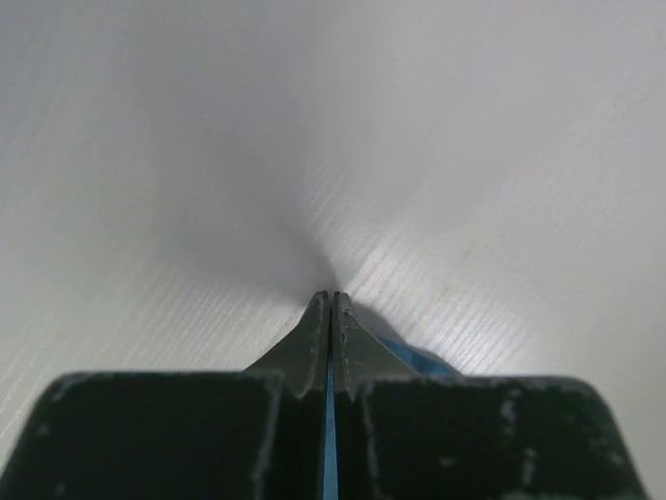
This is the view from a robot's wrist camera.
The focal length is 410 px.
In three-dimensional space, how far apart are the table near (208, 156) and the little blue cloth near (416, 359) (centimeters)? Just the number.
11
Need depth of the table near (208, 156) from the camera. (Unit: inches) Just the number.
5
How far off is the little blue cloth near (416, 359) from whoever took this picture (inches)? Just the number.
6
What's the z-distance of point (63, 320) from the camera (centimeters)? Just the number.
14
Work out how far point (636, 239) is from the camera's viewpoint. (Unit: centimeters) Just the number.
16
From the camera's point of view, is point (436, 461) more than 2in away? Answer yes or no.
No
